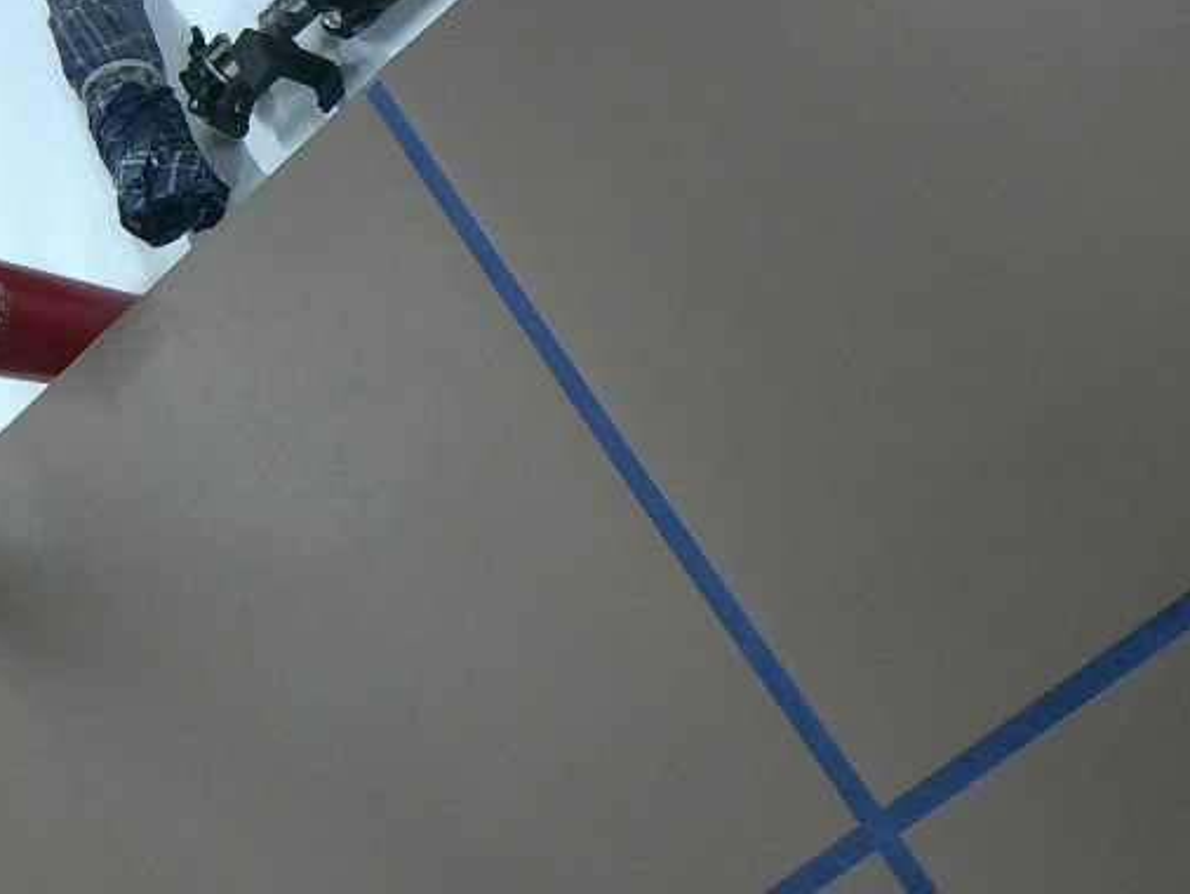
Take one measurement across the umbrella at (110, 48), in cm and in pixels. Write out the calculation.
Physical span ~ 5.7 cm
Endpoints: (61, 64), (153, 35)
Span in pixels = sqrt((153 - 61)**2 + (64 - 35)**2) = 96 px
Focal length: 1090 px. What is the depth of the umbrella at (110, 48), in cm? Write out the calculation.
Depth = focal length * physical span / span in pixels = 1090 * 5.7 / 96 = 64.7 cm
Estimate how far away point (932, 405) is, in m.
0.420
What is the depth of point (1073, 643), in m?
0.390
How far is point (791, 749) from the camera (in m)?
0.418
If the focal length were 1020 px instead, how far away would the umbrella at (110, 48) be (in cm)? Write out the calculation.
Depth = focal length * physical span / span in pixels = 1020 * 5.7 / 96 = 60.6 cm
